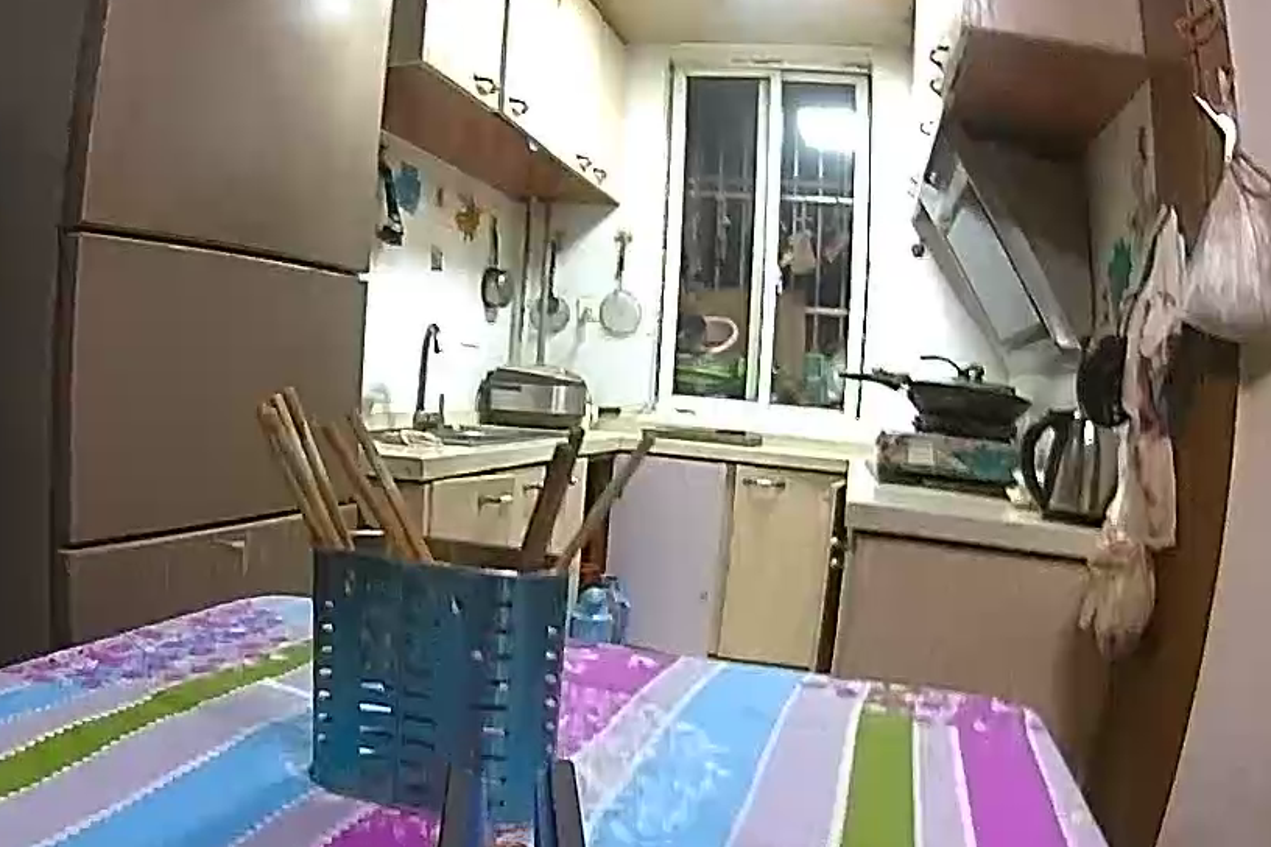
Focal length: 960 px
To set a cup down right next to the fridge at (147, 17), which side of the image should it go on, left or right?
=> Left.
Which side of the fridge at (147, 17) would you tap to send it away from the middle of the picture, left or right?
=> Right.
